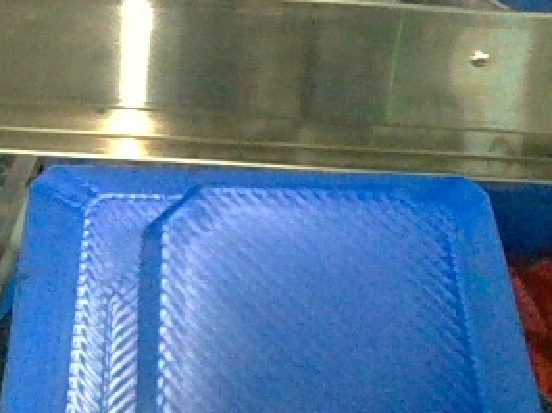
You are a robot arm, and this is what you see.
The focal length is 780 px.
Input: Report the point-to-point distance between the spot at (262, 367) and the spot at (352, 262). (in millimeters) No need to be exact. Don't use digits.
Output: twelve millimetres
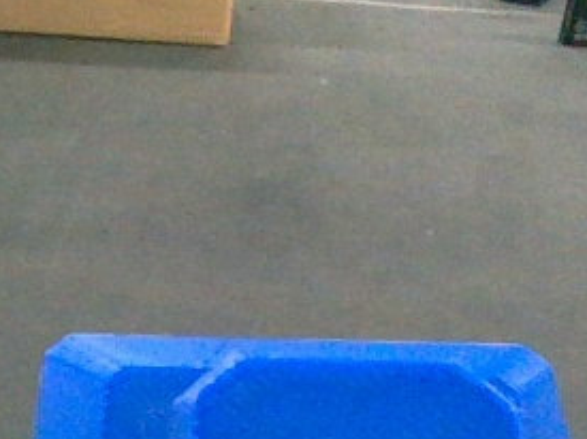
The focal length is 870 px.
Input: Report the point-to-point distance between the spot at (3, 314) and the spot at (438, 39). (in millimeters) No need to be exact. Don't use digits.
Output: nine hundred thirty millimetres
